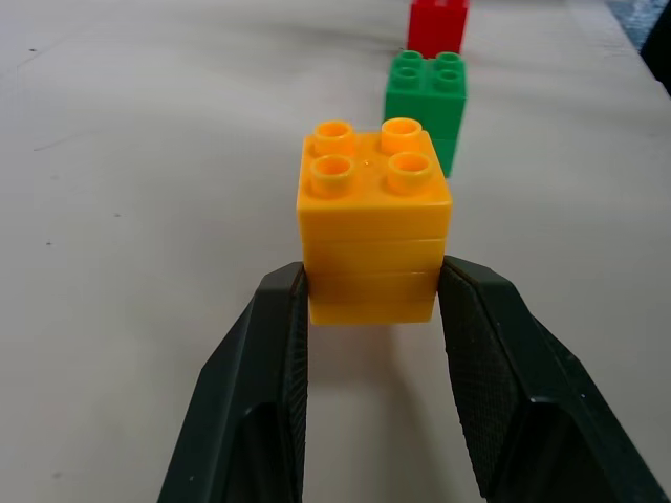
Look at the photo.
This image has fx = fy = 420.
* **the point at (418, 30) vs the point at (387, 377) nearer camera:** The point at (387, 377).
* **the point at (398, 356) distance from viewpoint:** 11.4 cm.
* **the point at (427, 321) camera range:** 11.0 cm.
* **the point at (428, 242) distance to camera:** 9.2 cm.
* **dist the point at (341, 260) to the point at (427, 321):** 3.2 cm.
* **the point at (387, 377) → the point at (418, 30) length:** 20.2 cm.
